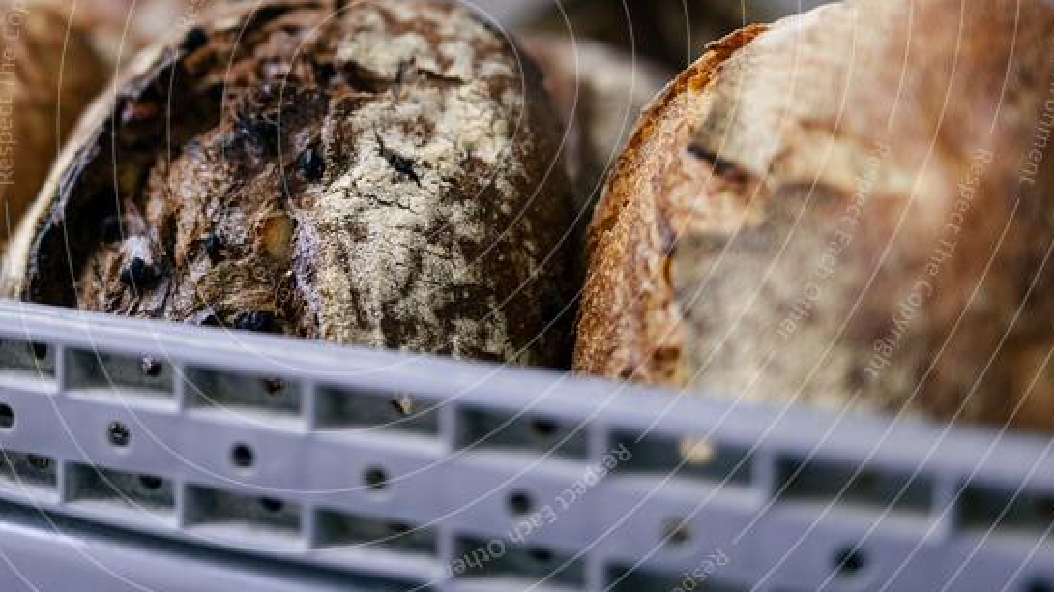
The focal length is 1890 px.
1. Camera distance of the dark crusty bread at (318,184)?
(A) 57.4 centimeters
(B) 105.3 centimeters
(C) 31.3 centimeters
A
